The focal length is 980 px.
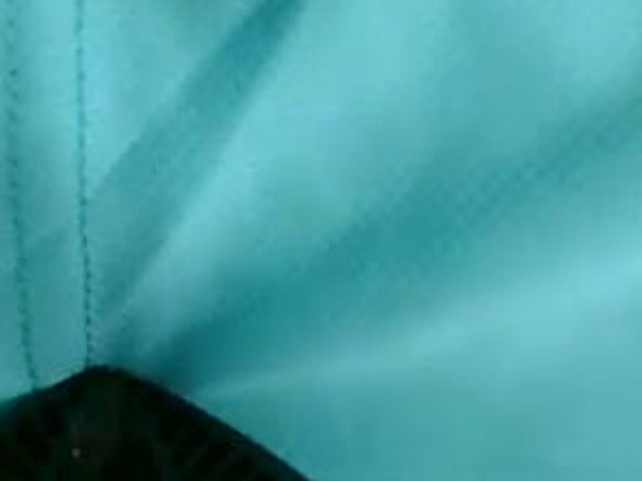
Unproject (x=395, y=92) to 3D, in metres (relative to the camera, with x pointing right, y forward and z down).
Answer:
(0.009, 0.128, -0.019)

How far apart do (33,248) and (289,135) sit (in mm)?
36

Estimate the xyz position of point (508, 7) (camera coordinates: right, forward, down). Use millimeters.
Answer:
(23, 127, -29)

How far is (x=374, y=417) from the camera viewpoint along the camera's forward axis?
147 mm

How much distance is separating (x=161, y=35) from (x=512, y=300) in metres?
0.061

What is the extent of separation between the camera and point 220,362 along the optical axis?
138 mm

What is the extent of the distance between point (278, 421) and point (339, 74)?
0.051 meters

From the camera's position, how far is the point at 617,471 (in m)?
0.159

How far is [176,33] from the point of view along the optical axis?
0.391 ft

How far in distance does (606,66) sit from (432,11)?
24mm

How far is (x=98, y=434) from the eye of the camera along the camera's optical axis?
0.383ft

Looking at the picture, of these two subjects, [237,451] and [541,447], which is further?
[541,447]

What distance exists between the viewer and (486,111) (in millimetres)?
131

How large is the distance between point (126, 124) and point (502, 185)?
0.164ft

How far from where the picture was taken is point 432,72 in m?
0.128

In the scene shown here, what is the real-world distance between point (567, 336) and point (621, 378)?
1.1 centimetres

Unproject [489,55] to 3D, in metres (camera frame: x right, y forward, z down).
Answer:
(0.021, 0.129, -0.023)

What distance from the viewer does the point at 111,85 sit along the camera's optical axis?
0.119 metres

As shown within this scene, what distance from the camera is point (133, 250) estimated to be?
0.419ft
